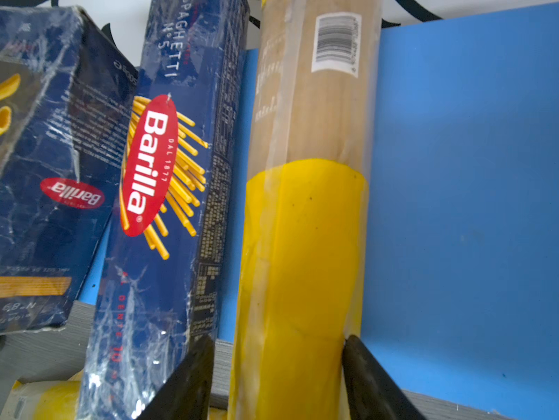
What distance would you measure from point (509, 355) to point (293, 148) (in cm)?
13.3

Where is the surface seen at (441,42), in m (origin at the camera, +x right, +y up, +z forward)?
(0.097, 0.094, 0.141)

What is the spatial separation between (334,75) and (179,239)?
110mm

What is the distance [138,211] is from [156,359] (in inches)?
2.76

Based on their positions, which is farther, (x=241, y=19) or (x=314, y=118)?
(x=241, y=19)

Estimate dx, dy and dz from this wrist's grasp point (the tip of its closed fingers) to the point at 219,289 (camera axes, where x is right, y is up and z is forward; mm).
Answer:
(-35, 7, 45)

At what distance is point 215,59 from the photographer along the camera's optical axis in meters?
0.150

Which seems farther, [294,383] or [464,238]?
[464,238]

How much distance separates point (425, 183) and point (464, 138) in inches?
1.23

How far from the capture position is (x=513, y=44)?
12.9 centimetres

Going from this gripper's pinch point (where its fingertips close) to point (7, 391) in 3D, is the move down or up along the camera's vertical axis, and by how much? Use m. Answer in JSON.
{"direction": "down", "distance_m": 0.221}

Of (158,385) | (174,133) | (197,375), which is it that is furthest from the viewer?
(174,133)

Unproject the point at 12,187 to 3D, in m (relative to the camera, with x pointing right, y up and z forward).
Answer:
(-0.147, 0.012, 0.129)

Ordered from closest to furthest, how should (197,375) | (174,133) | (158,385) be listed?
1. (197,375)
2. (158,385)
3. (174,133)

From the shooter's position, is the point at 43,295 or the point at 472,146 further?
the point at 43,295

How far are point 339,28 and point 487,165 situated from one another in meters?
0.102

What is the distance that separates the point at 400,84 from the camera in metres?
0.144

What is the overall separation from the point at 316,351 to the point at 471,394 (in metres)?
0.084

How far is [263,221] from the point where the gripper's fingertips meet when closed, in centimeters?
4.7

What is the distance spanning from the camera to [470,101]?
131 millimetres

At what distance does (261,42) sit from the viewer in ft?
0.457

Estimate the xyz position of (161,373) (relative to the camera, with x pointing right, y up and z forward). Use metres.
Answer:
(-0.055, -0.071, 0.109)

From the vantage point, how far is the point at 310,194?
0.318ft

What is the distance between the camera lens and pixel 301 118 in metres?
0.110

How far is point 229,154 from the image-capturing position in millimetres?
147

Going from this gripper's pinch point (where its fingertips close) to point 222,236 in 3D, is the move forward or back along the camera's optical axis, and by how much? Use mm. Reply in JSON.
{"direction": "forward", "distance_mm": 43}

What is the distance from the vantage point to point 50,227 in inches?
5.73
